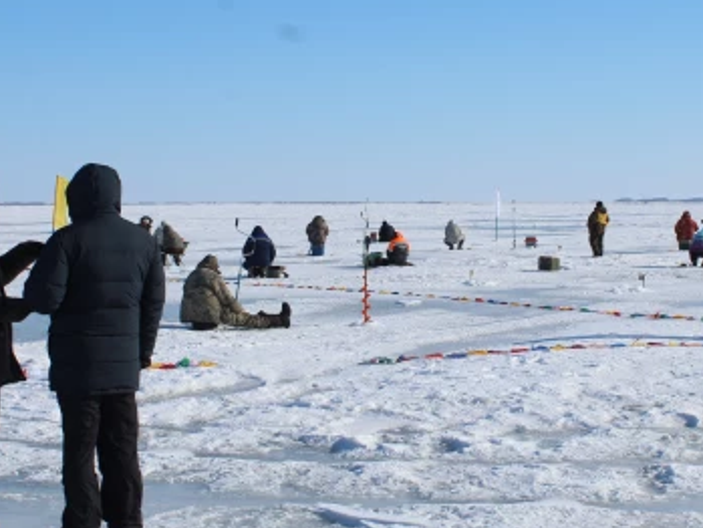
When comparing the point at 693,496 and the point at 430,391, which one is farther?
the point at 430,391

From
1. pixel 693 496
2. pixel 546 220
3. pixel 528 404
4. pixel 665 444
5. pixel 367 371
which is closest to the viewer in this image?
pixel 693 496

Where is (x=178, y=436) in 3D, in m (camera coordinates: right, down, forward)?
(-1.18, 1.17, 8.39)

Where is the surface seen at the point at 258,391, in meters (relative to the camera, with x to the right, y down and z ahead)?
(-0.77, 1.07, 10.22)

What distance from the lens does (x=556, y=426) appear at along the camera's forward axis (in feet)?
27.9

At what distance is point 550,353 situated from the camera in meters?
12.3

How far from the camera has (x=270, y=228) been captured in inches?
2634

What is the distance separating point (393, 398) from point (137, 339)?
4.32m

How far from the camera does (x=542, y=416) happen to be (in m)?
8.81

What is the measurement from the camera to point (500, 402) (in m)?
9.41

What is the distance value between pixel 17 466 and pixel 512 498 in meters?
3.01

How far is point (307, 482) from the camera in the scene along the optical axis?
689 cm

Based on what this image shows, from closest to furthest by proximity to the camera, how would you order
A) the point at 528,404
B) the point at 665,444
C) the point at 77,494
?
the point at 77,494 < the point at 665,444 < the point at 528,404

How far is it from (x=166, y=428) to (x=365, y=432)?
4.77 ft

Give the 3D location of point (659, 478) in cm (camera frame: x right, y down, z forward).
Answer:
(174, 121, 680)

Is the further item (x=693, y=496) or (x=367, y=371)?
(x=367, y=371)

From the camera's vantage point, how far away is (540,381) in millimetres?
10311

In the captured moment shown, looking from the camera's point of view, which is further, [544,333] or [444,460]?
[544,333]

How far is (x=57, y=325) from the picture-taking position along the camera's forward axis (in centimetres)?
541

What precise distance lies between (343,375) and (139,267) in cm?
572

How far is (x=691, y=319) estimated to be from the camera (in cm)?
1560

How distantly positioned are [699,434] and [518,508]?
2553 millimetres

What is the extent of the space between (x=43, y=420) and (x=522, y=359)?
486cm
